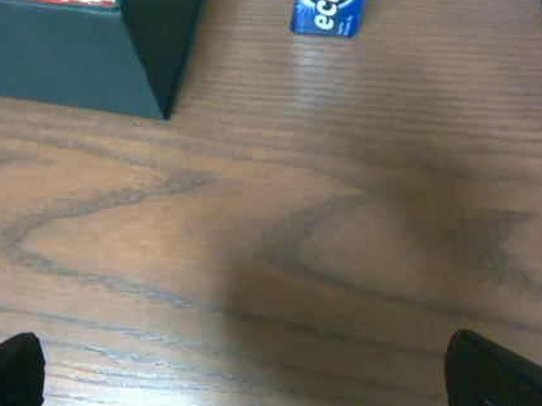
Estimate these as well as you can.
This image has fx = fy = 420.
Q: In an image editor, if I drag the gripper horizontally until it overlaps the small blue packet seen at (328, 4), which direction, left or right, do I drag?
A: right
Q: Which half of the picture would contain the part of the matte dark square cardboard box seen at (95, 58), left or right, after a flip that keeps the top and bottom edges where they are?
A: right
